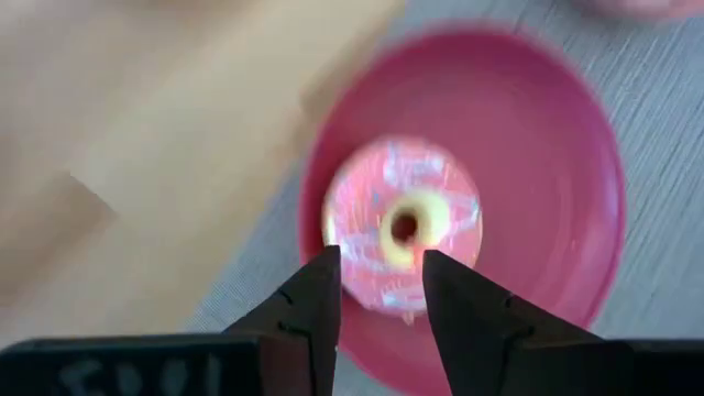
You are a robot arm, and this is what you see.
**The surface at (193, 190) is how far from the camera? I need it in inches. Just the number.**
6.3

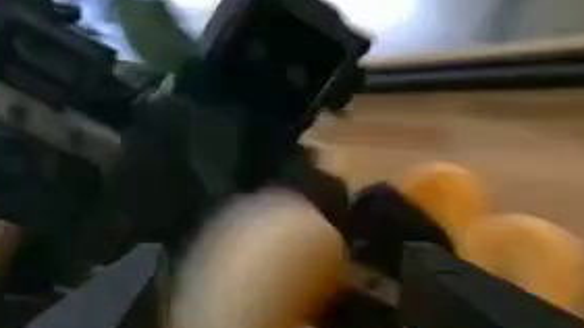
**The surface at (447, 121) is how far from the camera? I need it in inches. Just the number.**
20.7

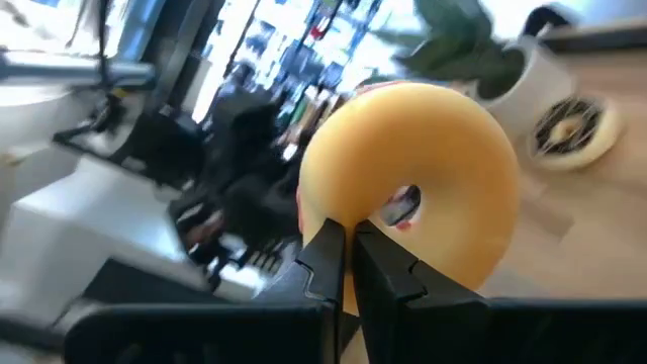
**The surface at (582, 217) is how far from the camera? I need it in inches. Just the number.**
12.6

